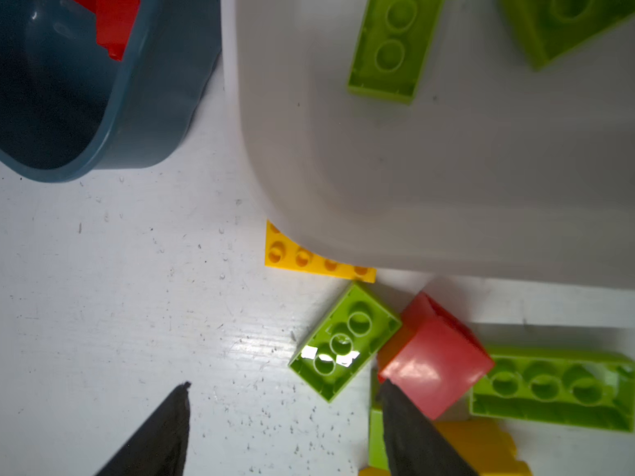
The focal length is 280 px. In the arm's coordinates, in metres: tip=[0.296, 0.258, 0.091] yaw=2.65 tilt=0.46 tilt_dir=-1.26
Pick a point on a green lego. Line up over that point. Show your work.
Green lego: at (360, 322)
Spot straight below the gripper: (324, 315)
Error right in the image ≈ 0.019 m
Error up in the image ≈ -0.002 m
Image right, in the arm's axes = (cos(yaw), sin(yaw)) = (cos(2.65), sin(2.65)) = (-0.882, 0.472)
Image up, in the arm's axes = (-sin(yaw), cos(yaw)) = (-0.472, -0.882)
Move = error right × image right + error up × image up = 0.019 × (-0.882, 0.472) + (-0.002) × (-0.472, -0.882) = (-0.016, 0.011) m
New position = tip + move = (0.296, 0.258) + (-0.016, 0.011) = (0.280, 0.269) m
Length of the move = √((-0.016)² + 0.011²) = 0.019 m
Lined up before moving (within 0.02 m)? 0.019 < 0.02, so yes
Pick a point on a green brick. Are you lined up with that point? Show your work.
Green brick: at (399, 23)
Spot straight below the gripper: (324, 315)
Error right in the image ≈ 0.032 m
Error up in the image ≈ 0.135 m
Image right, in the arm's axes = (cos(yaw), sin(yaw)) = (cos(2.65), sin(2.65)) = (-0.882, 0.472)
Image up, in the arm's axes = (-sin(yaw), cos(yaw)) = (-0.472, -0.882)
Move = error right × image right + error up × image up = 0.032 × (-0.882, 0.472) + 0.135 × (-0.472, -0.882) = (-0.092, -0.104) m
New position = tip + move = (0.296, 0.258) + (-0.092, -0.104) = (0.204, 0.154) m
Length of the move = √((-0.092)² + (-0.104)²) = 0.139 m
Lined up (within 0.02 m)? 0.139 ≥ 0.02, so no
